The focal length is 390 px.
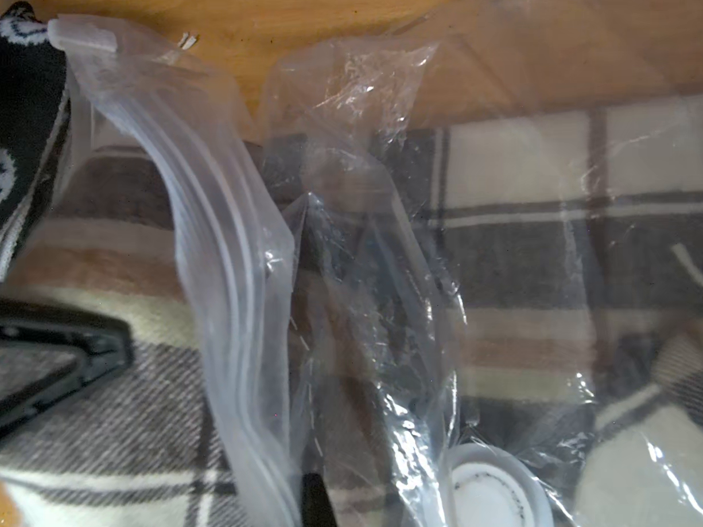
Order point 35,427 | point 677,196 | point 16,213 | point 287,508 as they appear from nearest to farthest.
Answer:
point 287,508, point 35,427, point 677,196, point 16,213

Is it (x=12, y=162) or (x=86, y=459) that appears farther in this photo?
(x=12, y=162)

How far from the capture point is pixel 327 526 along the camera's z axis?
0.242 feet

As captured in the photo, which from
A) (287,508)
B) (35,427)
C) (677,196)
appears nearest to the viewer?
(287,508)

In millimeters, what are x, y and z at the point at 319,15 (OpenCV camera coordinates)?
(-31, -199, 339)

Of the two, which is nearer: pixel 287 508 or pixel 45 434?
pixel 287 508

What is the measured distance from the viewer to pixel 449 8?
12.32 inches

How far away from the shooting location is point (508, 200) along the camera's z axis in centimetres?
25.1

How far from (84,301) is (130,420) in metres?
0.04

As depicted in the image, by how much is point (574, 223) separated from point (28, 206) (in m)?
0.38

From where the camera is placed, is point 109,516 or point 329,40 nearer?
point 109,516

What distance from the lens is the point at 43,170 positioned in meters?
0.28

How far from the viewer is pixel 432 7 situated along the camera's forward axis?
0.32 m

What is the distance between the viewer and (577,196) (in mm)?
244

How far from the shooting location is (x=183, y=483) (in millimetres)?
106

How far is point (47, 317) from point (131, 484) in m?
0.05

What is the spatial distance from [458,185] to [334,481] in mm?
184

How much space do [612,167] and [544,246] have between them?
0.185 ft

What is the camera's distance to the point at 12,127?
0.28 meters

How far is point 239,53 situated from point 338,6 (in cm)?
9.5

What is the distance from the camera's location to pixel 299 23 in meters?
0.34

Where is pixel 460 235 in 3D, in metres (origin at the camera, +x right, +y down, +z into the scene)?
(0.063, -0.015, 0.252)

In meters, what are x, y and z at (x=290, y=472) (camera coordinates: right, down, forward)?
(-0.015, 0.046, 0.088)
